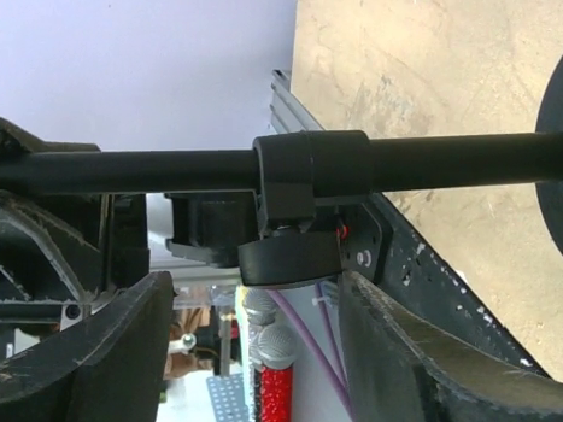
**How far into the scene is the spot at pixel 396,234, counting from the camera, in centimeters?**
39.1 cm

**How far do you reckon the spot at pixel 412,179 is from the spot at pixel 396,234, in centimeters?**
24.8 cm

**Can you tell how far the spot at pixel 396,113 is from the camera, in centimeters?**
39.0 cm

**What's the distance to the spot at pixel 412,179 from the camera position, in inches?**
5.9 in

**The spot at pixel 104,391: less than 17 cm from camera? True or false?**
True

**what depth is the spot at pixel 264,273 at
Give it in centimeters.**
13.6 cm

